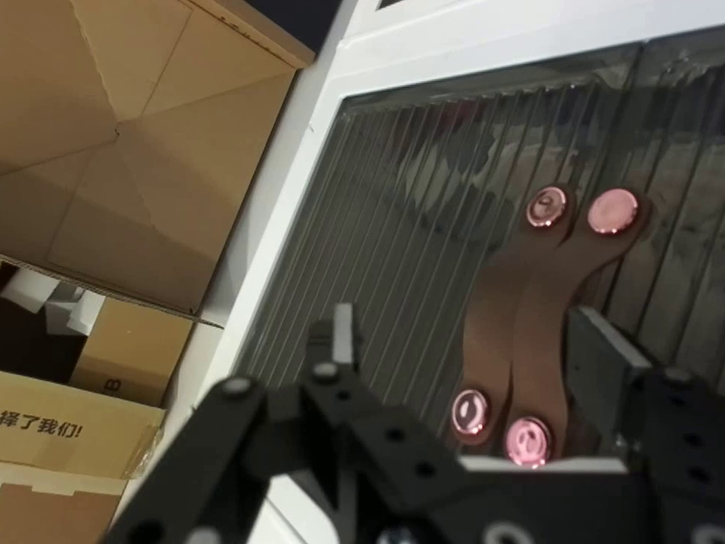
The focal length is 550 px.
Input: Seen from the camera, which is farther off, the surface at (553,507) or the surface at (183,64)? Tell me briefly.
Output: The farther one is the surface at (183,64).
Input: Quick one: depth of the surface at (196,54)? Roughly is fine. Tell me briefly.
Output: Looks like 1048 millimeters.
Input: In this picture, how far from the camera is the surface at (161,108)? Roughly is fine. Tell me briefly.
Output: About 1024 millimeters.
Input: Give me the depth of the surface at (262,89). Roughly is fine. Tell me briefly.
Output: Looks like 1125 millimeters.
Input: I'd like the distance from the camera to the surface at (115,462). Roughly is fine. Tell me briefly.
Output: Approximately 1019 millimeters.
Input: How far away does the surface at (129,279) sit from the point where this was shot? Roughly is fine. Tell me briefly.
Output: Roughly 1021 millimeters from the viewpoint.
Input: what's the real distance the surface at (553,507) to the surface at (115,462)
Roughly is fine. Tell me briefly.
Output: Straight line: 1097 millimeters.
